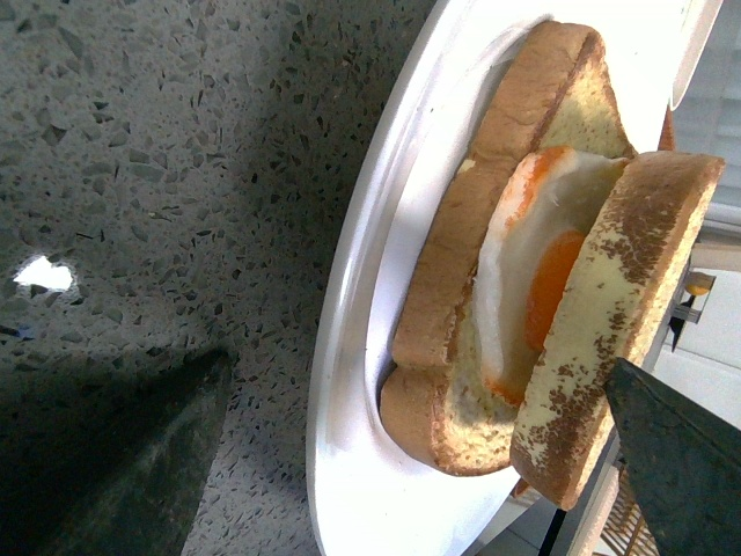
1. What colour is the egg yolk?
Orange
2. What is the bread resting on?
A plate
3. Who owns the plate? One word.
Unknown
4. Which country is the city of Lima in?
Peru
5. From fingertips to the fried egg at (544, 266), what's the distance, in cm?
4.8
